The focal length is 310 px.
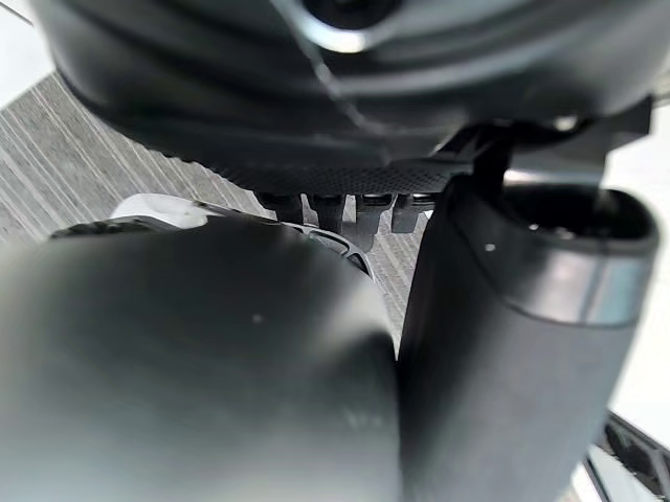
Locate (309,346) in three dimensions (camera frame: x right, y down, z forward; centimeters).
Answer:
(-0.9, 1.7, 6.8)

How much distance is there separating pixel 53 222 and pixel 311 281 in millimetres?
757

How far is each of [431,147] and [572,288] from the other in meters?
0.031

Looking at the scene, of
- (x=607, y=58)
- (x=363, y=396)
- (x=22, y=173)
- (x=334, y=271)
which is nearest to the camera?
(x=607, y=58)

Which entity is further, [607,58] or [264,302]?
[264,302]

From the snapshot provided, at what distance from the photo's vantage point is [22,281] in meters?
0.062

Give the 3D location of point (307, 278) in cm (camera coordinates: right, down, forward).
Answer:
(-1.2, 0.3, 8.4)

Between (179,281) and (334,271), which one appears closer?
(179,281)

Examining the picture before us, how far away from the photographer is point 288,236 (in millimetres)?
95

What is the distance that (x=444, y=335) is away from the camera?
0.181 feet

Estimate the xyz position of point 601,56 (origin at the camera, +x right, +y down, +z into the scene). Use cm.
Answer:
(3.2, -2.7, 4.0)

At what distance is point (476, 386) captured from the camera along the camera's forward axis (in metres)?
0.053

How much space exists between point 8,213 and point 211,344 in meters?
0.816

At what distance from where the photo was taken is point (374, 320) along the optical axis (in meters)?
0.084

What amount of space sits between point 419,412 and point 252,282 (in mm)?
47

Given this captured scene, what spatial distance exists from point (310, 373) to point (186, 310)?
28 mm

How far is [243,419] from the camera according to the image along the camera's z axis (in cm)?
5.3

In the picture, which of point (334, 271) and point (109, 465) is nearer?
point (109, 465)

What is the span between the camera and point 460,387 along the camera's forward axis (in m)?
0.054

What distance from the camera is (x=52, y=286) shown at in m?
0.061

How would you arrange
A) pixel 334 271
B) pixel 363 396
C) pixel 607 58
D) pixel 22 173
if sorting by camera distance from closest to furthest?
pixel 607 58, pixel 363 396, pixel 334 271, pixel 22 173

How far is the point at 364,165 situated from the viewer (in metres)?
0.059

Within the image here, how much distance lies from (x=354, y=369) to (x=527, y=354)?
35 millimetres
